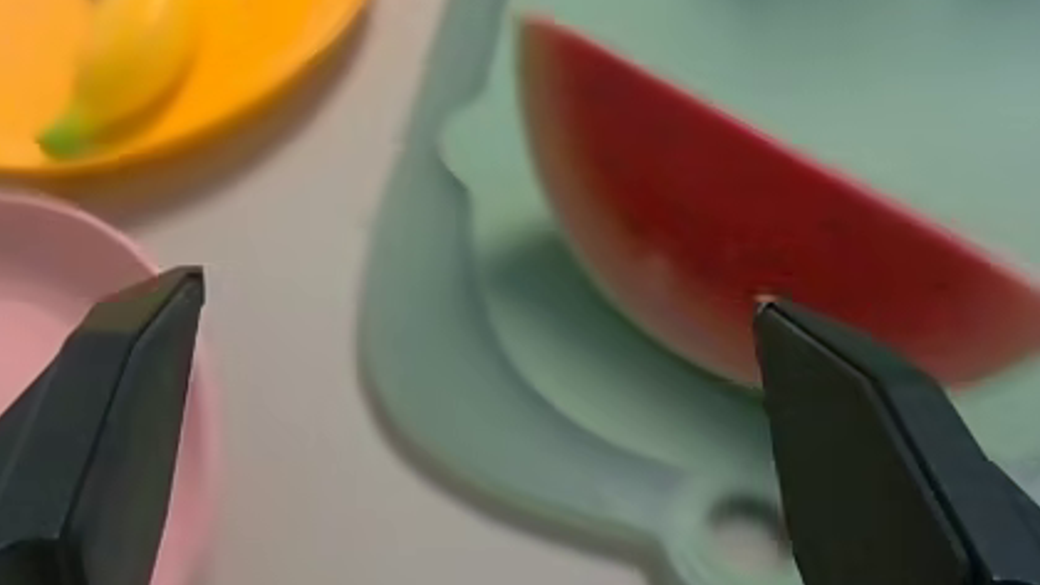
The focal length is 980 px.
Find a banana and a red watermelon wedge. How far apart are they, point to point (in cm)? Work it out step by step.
Banana: at (139, 45), depth ≈ 34.1 cm
Red watermelon wedge: at (689, 214), depth ≈ 22.6 cm
Difference in the image plane ≈ 17.1 cm
Depth difference = 34.1 - 22.6 = 11.5 cm
Straight-line distance = √(difference in the image plane² + depth difference²) = √(17.1² + 11.5²) = 20.6 cm
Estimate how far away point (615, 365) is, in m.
0.258
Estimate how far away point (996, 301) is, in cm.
18.5
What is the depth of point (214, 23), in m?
0.365
